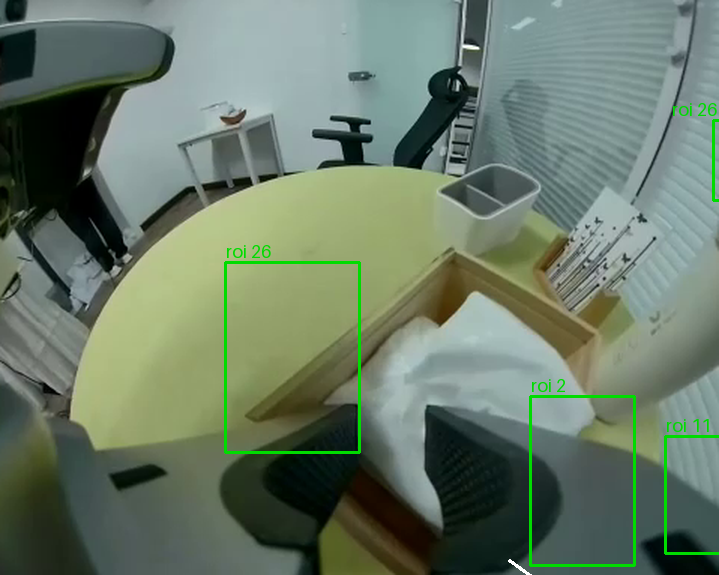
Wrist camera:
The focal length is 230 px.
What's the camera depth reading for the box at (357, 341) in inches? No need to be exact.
About 5 inches.
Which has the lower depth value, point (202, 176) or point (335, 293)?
Point (335, 293).
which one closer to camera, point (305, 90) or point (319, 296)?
Point (319, 296).
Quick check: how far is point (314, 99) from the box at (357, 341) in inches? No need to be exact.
About 95 inches.
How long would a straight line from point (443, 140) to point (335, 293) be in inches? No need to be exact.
About 93 inches.
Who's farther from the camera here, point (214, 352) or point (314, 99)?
Point (314, 99).
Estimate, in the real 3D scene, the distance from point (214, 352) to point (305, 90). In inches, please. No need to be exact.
About 94 inches.
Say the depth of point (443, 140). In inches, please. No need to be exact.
About 76 inches.
